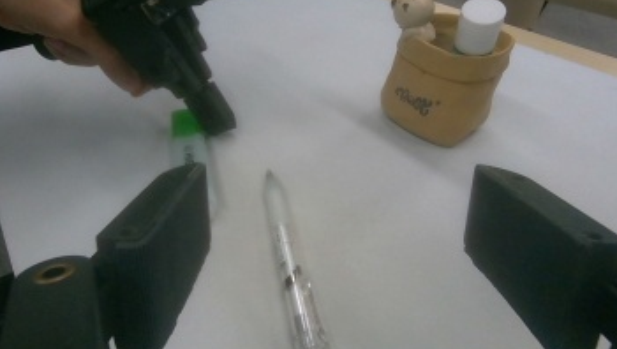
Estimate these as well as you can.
Looking at this photo, what's the depth of the pen near x=291, y=267? [inches] Reply in plain English. -> The distance from the camera to the pen near x=291, y=267 is 8.2 inches.
Which has the larger depth value, the surface at x=505, y=34 or the white cylinder near x=478, y=25? Reply in plain English. -> Of the surface at x=505, y=34 and the white cylinder near x=478, y=25, the camera is farther from the surface at x=505, y=34.
Which of these is closer to the viewer: the surface at x=200, y=16 or the surface at x=346, y=141? Reply in plain English. -> Between the surface at x=200, y=16 and the surface at x=346, y=141, the one that comes first in depth is the surface at x=346, y=141.
Is the surface at x=134, y=208 more in the foreground than the surface at x=342, y=291? -> Yes.
the depth at the surface at x=552, y=173? [inches] Reply in plain English. -> From the viewpoint of this photo, the surface at x=552, y=173 is 10.9 inches away.
